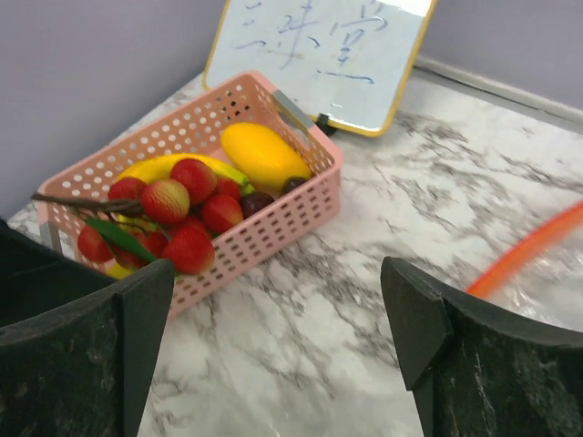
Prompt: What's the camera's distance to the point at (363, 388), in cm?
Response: 30.3 centimeters.

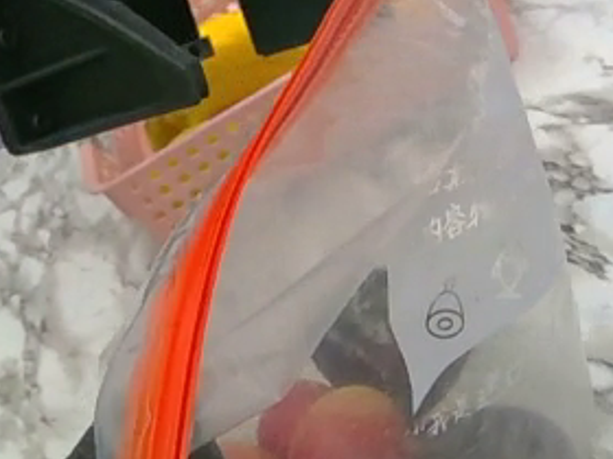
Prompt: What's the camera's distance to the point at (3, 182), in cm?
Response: 78.6 centimeters.

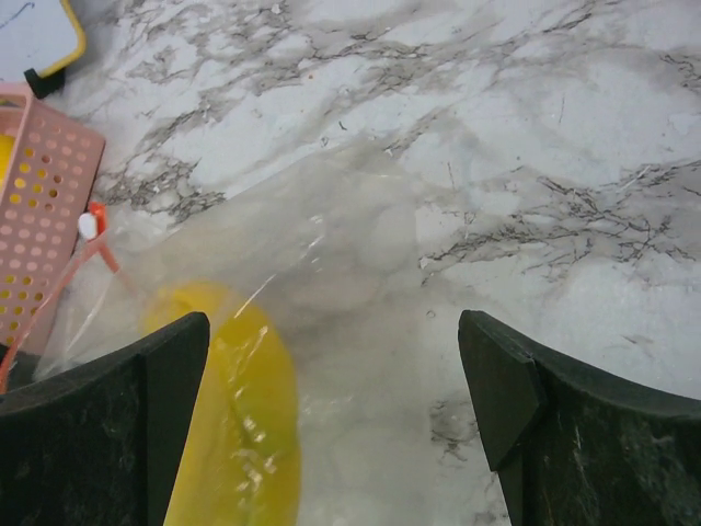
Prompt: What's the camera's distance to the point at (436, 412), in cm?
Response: 28.8 centimeters.

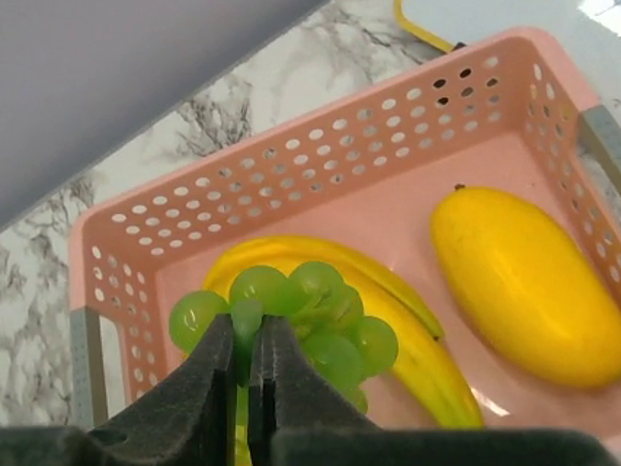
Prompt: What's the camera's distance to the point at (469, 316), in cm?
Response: 30.5 centimeters.

